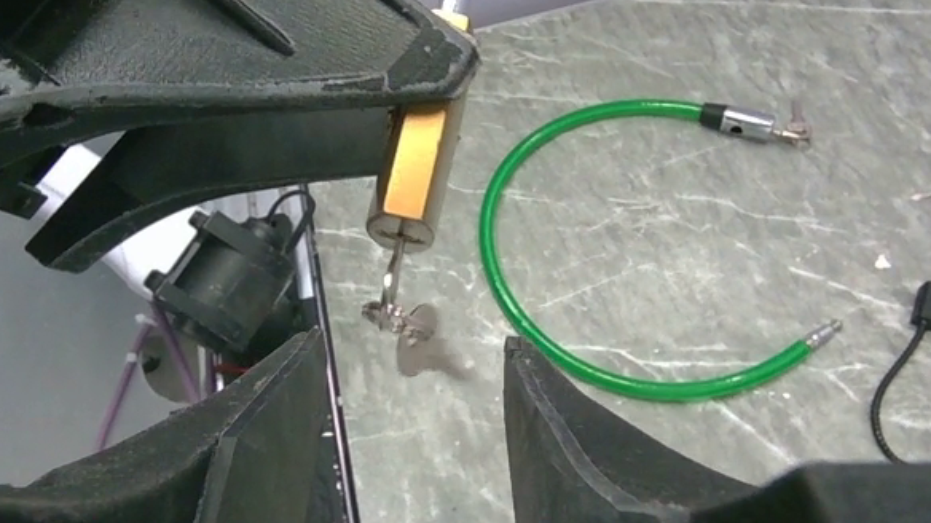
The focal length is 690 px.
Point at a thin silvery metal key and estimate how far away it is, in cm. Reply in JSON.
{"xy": [421, 345], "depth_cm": 55.0}
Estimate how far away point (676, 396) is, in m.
0.503
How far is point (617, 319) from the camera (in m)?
0.539
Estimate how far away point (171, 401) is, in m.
0.551
